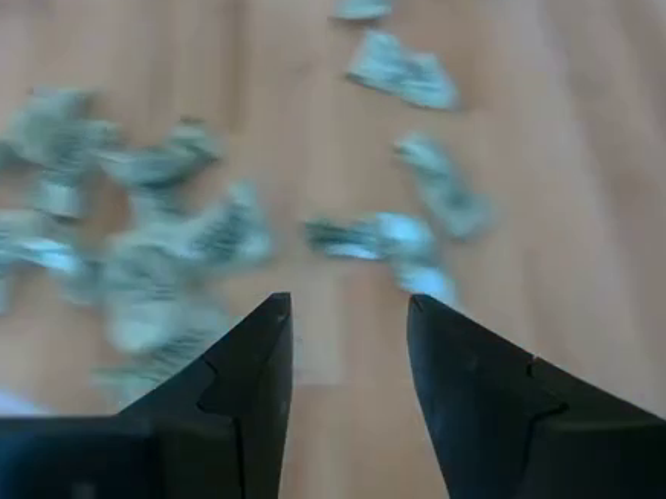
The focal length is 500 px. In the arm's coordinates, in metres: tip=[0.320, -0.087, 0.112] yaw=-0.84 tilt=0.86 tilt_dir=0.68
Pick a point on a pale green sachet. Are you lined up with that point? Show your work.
Pale green sachet: pixel (460, 208)
Spot straight below the gripper: (317, 401)
Offset right in the picture: about 0.068 m
Offset up in the picture: about 0.087 m
Picture right, in the arm's axes = (cos(yaw), sin(yaw)) = (cos(-0.84), sin(-0.84)) = (0.667, -0.745)
Picture up, in the arm's axes = (-sin(yaw), cos(yaw)) = (0.745, 0.667)
Move = offset right * picture right + offset up * picture up = 0.068 * (0.667, -0.745) + 0.087 * (0.745, 0.667) = (0.110, 0.007) m
Target = tip + move = (0.320, -0.087) + (0.110, 0.007) = (0.430, -0.080) m
Length of the move = sqrt(0.110^2 + 0.007^2) = 0.110 m
Lined up (within 0.02 m)? 0.110 >= 0.02, so no
